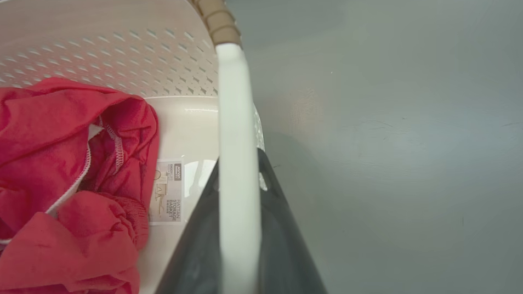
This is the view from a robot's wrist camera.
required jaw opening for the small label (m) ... 0.025
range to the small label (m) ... 0.222
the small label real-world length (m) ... 0.049
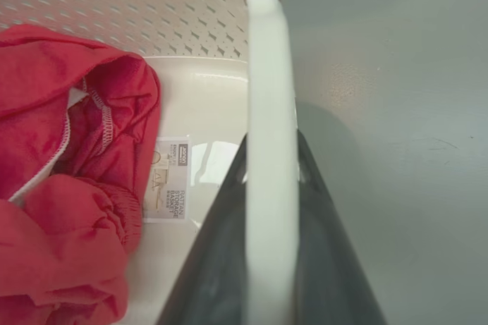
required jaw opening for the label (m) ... 0.025
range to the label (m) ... 0.218
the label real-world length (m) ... 0.051
